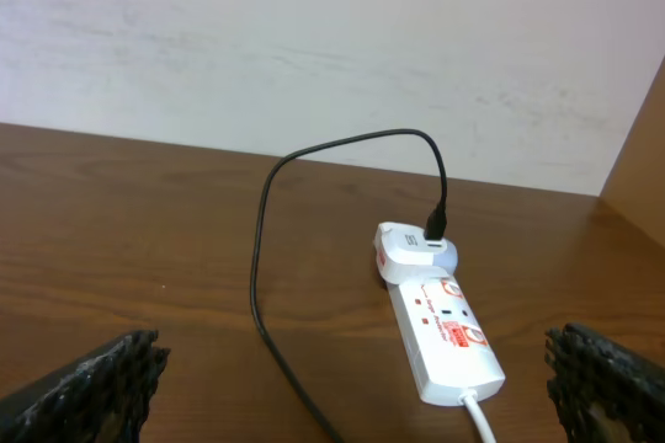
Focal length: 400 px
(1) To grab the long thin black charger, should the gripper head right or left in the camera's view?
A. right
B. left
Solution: A
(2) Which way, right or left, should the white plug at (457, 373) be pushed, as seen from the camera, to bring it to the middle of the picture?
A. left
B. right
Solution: A
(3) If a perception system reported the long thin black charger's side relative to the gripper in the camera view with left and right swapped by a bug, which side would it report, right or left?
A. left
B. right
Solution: A
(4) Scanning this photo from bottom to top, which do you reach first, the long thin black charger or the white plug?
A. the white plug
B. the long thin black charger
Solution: A
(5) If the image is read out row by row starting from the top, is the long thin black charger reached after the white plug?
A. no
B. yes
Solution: A
